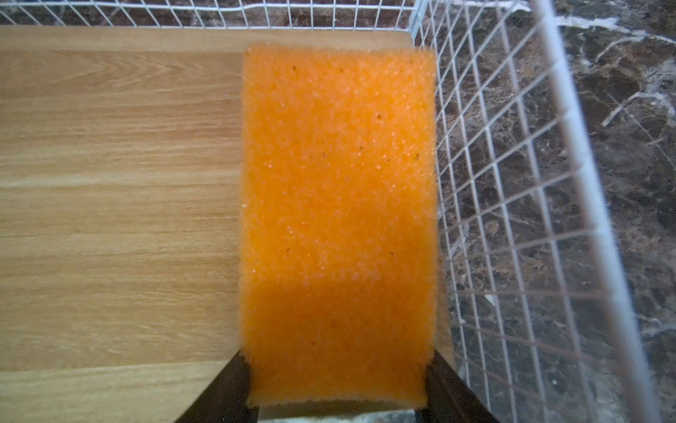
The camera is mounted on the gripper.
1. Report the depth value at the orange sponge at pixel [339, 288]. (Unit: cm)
around 7.8 centimeters
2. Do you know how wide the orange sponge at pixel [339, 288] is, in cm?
around 6.5 centimeters
